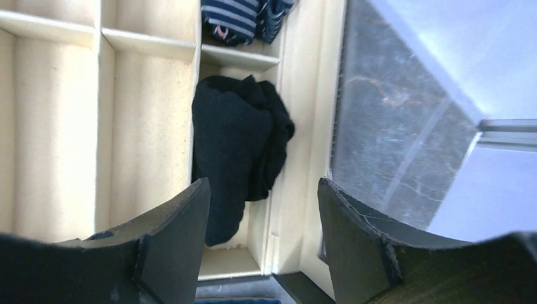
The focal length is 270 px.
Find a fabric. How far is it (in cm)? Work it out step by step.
Pixel: (241, 120)
Endpoints: (193, 161), (284, 160)
Size in pixels = √((284 - 193)² + (161 - 160)²) = 91 px
Actual size ≈ 6.3 cm
Depth = focal length × actual size / size in pixels = 270 × 6.3 / 91 = 18.7 cm
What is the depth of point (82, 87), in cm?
19.5
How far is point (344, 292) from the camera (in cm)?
10.0
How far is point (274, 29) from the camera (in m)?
0.197
